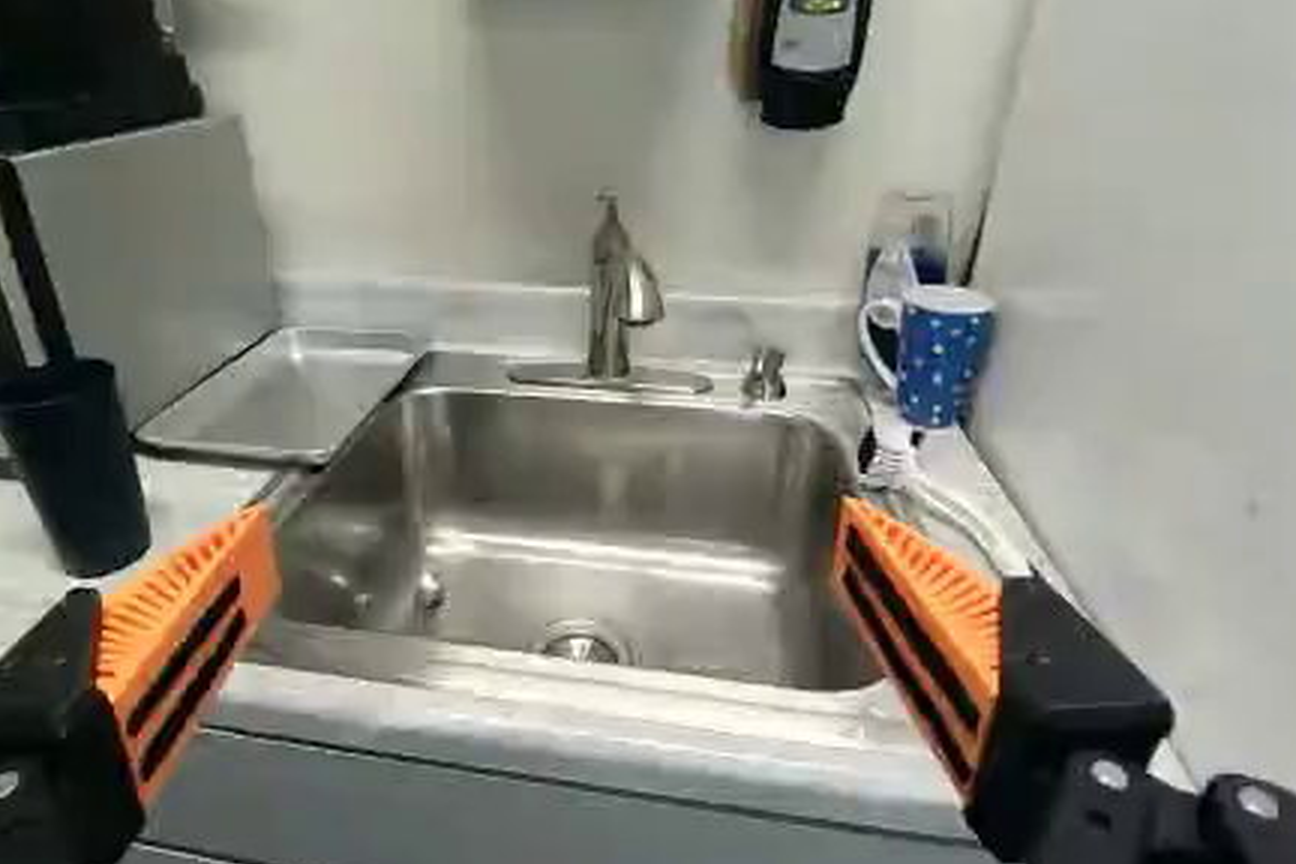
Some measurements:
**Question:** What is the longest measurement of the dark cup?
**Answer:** Approximately 0.180 meters.

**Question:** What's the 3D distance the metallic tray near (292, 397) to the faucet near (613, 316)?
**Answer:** 0.407 meters or so.

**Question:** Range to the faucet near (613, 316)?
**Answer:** The depth is 0.855 meters.

